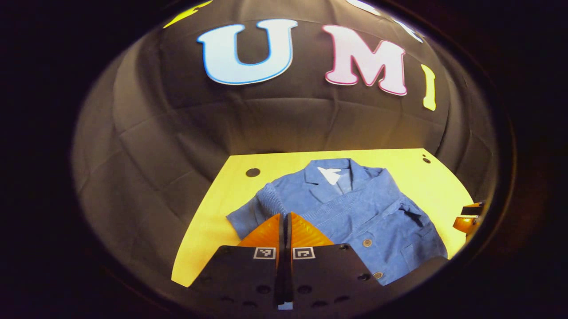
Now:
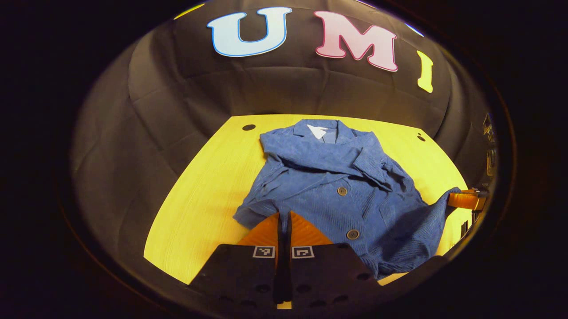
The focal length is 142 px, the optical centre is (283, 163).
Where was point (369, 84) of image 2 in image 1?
[377, 113]
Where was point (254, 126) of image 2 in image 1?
[258, 170]
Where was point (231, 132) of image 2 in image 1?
[234, 178]
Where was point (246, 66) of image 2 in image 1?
[246, 97]
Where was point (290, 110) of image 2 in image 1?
[295, 148]
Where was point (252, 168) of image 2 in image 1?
hidden
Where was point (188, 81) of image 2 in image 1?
[179, 113]
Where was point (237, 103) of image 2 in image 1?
[235, 140]
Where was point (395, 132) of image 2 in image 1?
[401, 158]
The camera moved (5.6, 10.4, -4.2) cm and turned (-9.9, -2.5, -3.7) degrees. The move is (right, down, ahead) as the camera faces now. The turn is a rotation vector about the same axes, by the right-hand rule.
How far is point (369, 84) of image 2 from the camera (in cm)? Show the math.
Same point in image 1: (377, 113)
Lens distortion: too large to triangulate
Depth by eye ≈ 44.2 cm
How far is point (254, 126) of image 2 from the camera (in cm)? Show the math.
Same point in image 1: (258, 170)
Lens distortion: too large to triangulate
Depth by eye ≈ 56.9 cm
